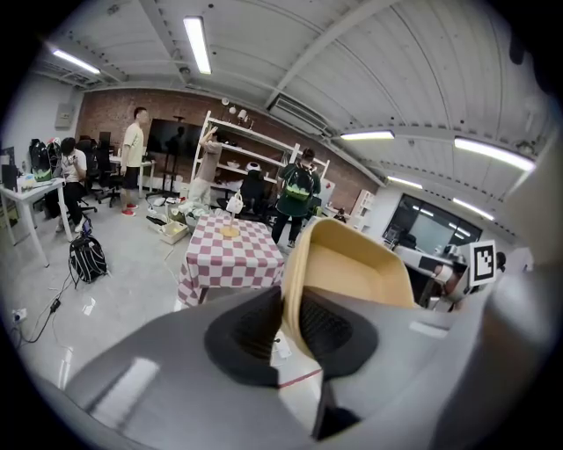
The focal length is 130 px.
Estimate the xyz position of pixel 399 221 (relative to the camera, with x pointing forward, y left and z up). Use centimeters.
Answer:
(463.0, -502.1, 8.9)

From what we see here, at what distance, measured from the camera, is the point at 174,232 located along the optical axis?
158.1 cm

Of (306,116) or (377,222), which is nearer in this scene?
(306,116)

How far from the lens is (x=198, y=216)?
55.31 inches

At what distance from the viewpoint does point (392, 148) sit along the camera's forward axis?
2470 mm

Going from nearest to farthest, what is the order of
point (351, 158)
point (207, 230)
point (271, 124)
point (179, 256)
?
point (207, 230), point (179, 256), point (271, 124), point (351, 158)

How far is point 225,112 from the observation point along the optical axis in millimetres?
2369

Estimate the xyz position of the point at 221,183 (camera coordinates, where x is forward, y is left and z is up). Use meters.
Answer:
(2.711, 1.373, 0.906)

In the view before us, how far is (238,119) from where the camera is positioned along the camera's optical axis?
2.513m

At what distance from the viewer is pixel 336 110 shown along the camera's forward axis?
208.0 centimetres

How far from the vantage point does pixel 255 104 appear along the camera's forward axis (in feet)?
8.135

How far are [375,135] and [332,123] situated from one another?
980mm

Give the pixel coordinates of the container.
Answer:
(352, 272)

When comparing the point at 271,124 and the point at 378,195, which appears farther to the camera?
the point at 378,195

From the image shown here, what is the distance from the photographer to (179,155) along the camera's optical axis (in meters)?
2.182

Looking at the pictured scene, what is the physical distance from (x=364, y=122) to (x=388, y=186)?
4.369m

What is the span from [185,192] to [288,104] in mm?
2759

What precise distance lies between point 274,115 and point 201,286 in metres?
3.676
